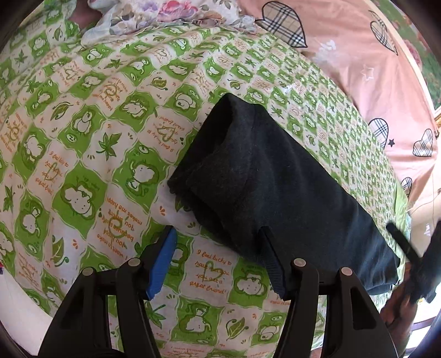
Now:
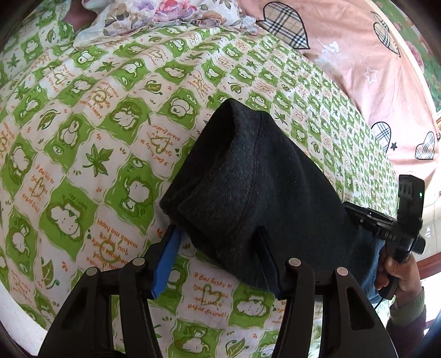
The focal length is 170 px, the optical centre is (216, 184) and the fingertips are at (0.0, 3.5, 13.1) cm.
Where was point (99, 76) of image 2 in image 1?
[109, 72]
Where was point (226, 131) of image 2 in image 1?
[225, 122]
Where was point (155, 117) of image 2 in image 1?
[161, 110]
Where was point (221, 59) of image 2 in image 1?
[221, 58]
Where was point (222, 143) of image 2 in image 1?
[221, 133]
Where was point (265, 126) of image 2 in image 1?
[259, 116]
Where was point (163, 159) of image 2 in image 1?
[169, 146]
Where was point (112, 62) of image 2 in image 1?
[119, 59]
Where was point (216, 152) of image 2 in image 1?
[216, 140]
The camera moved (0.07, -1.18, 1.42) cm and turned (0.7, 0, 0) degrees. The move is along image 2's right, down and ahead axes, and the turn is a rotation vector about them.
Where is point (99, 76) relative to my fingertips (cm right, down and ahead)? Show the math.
In image 1: (109, 72)
Lens distortion: too large to triangulate
Estimated depth ≈ 12.0 cm
Right of the camera ≈ -12.4 cm
Down from the camera ≈ -11.6 cm
From the fingertips = (right, down, depth) - fingertips = (-12.4, -11.6, 12.0) - (0.0, 3.5, 13.1) = (-12.4, -15.1, -1.1) cm
Between the fingers? no
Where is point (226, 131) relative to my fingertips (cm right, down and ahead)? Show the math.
In image 1: (225, 122)
Lens distortion: small
Without the rotation = (225, 122) rotated by (-0.7, 0, 0) degrees = (225, 124)
Shift in y = 124 - 131 = -7 px, too small to triangulate
Estimated depth ≈ 12.0 cm
Right of the camera ≈ 0.7 cm
Down from the camera ≈ -3.9 cm
From the fingertips = (right, down, depth) - fingertips = (0.7, -3.9, 12.0) - (0.0, 3.5, 13.1) = (0.7, -7.4, -1.1) cm
Between the fingers? no
